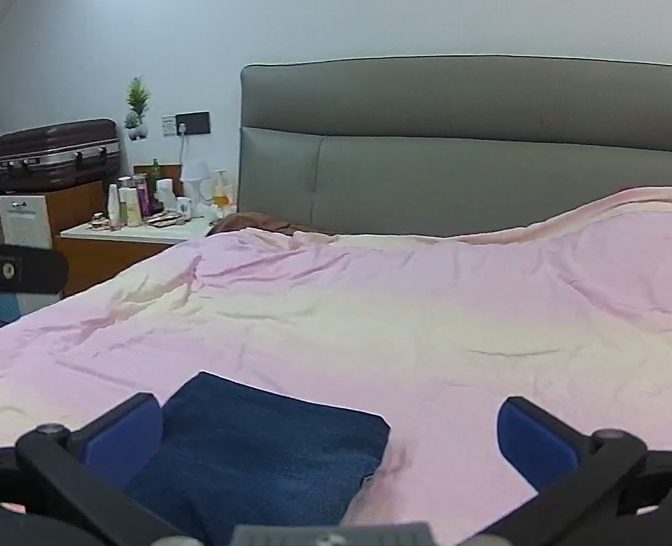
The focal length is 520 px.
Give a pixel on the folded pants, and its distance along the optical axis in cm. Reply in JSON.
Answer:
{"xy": [262, 462], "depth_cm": 52.7}

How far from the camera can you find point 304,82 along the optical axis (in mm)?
1537

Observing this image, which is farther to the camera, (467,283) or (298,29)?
(298,29)

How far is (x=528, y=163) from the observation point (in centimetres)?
125.5

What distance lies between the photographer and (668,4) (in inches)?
43.82

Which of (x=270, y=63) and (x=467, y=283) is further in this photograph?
(x=270, y=63)

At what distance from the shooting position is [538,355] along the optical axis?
28.07 inches

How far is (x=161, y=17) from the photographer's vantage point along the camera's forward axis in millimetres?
1813

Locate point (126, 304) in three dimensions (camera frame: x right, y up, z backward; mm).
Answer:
(-406, -61, -963)

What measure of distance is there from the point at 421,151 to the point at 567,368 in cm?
86.0

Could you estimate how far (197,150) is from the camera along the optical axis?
1.917m

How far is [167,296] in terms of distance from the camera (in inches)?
40.13

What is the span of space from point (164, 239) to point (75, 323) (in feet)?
2.393

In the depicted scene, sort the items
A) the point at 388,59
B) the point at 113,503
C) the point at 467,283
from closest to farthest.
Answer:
the point at 113,503, the point at 467,283, the point at 388,59

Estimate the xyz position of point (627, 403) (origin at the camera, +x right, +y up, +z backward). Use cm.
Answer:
(35.2, -15.8, -55.0)

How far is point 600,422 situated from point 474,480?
0.178m

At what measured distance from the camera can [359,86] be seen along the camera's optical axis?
1454mm

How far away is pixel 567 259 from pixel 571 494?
0.934 metres
